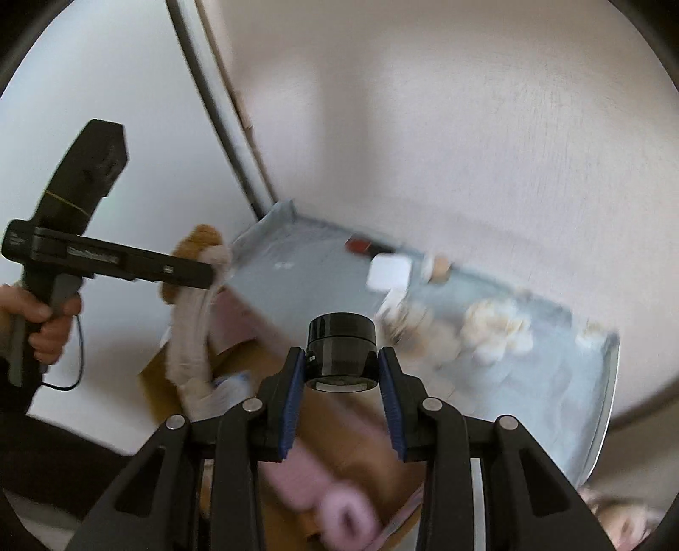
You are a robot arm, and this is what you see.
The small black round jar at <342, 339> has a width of three centimetres.
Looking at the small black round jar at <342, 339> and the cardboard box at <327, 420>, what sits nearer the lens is the small black round jar.
